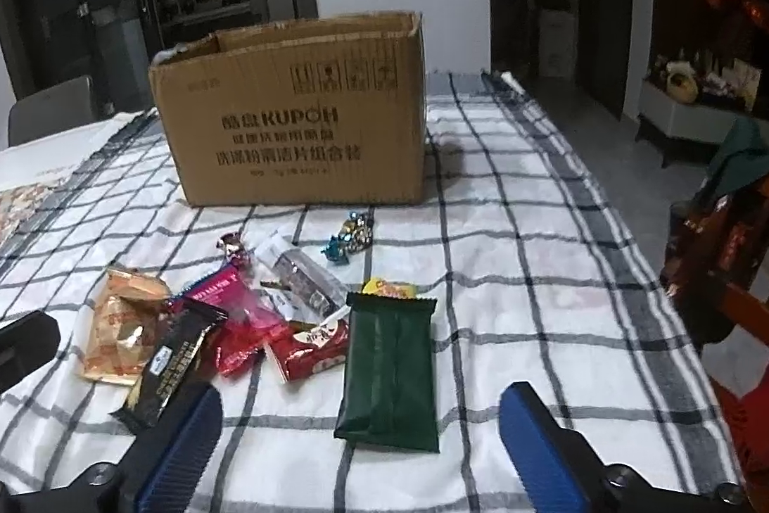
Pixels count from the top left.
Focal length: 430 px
Which of the two, the green pack or the box at (298, 111), is physically smaller?
the green pack
If someone dragged the box at (298, 111) to the green pack, would that drag bring the object closer to the camera or farther from it?
closer
To bring the box at (298, 111) over to the green pack, does the robot need to move it down or up in the image?
down
